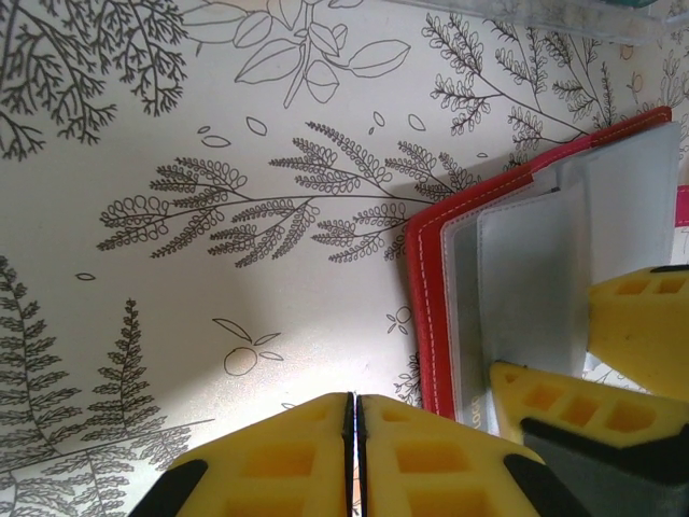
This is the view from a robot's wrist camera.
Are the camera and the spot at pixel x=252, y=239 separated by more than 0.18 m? no
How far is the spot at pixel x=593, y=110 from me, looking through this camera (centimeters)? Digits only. 16
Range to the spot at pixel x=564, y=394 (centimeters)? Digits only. 12
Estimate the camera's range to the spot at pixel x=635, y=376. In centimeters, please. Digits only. 16
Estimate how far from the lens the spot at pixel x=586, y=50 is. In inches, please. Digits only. 6
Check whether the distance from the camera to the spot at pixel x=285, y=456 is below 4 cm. no
